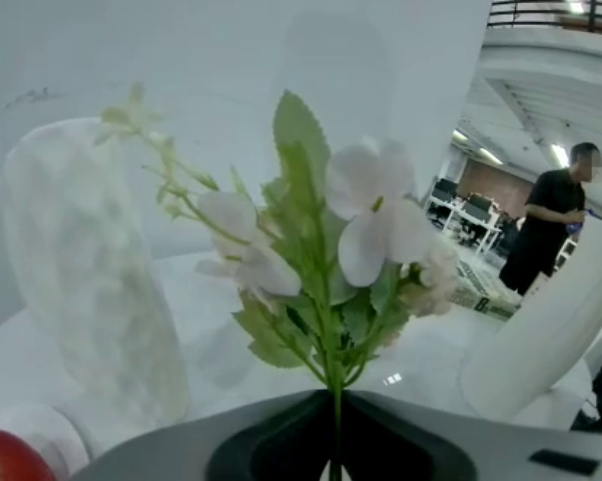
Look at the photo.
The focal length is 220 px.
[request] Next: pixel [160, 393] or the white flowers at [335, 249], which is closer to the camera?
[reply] The white flowers at [335, 249]
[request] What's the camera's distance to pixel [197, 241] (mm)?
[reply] Around 388 mm
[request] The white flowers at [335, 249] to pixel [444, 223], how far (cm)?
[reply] Around 522.0 cm
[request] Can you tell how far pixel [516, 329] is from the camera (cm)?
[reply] Around 15.2 cm
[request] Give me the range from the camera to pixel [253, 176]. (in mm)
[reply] Around 381 mm
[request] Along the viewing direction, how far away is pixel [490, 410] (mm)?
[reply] Around 149 mm
